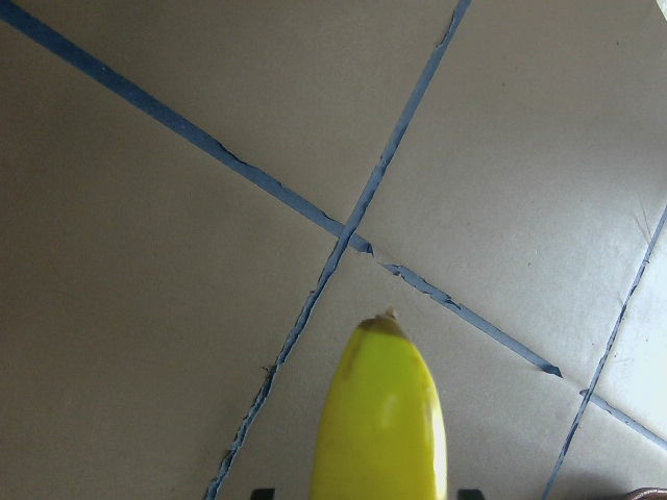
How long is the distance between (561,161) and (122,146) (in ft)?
1.297

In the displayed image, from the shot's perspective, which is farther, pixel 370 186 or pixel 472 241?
pixel 472 241

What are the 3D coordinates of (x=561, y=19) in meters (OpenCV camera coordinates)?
(0.207, -0.213, 0.441)

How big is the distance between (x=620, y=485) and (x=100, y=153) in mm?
727

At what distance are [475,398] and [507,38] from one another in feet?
1.060

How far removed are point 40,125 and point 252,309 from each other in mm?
162

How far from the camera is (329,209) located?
1.132 ft

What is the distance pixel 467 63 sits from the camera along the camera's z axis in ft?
1.281

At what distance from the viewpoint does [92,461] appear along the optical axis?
0.287m

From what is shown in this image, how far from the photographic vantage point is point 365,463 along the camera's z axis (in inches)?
4.75

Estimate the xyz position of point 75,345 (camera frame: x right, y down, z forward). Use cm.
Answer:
(-14.5, 5.2, 27.2)

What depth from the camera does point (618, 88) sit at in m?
0.502

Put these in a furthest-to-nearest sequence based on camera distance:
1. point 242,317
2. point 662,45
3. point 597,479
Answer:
point 597,479 > point 662,45 > point 242,317

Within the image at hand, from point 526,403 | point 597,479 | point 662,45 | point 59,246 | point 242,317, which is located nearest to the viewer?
point 59,246

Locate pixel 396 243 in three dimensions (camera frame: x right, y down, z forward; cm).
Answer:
(4.9, -0.8, 38.1)

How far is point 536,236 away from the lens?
0.469m

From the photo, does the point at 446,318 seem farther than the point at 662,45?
No

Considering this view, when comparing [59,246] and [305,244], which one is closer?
[59,246]

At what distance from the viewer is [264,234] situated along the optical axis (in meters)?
0.322

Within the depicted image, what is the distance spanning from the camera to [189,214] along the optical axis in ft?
0.965

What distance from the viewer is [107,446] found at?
29.0 centimetres

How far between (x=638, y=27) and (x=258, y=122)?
445 mm

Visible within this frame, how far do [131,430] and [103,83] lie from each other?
0.203 m
